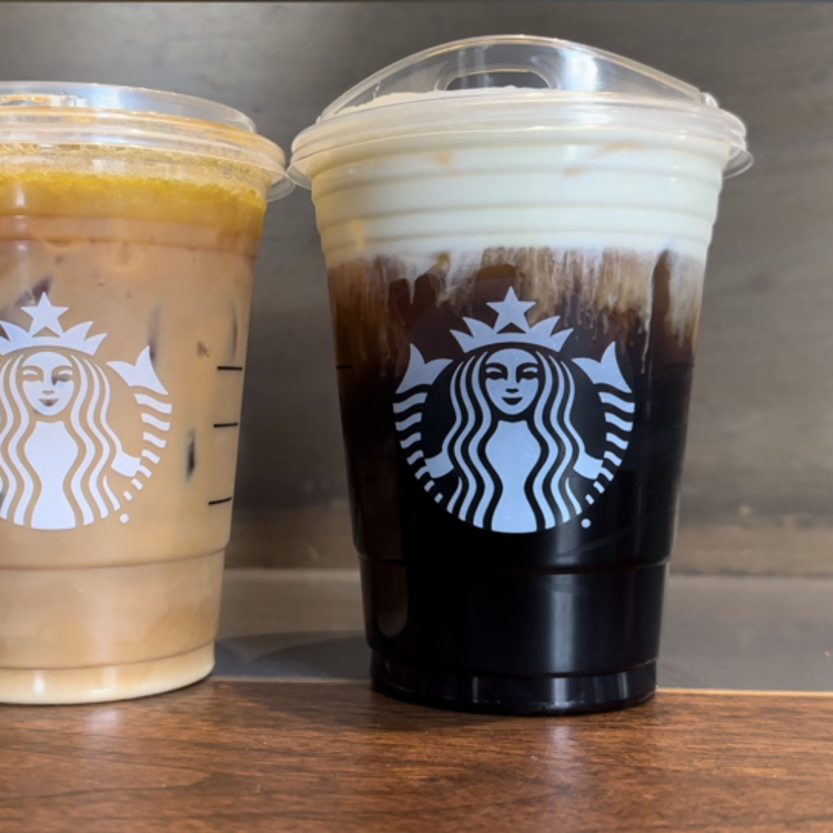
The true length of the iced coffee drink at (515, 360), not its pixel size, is 0.146 m.
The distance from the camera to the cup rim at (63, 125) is 0.322 m.
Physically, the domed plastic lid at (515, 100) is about 0.097 m in length.
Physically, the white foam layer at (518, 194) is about 0.087 m in length.
